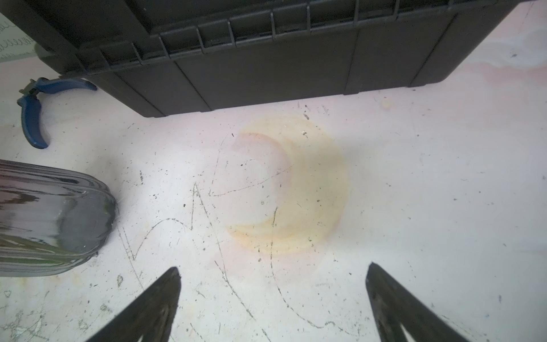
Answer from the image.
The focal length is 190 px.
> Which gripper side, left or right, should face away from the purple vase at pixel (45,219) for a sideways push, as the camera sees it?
right
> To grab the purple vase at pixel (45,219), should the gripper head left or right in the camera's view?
left
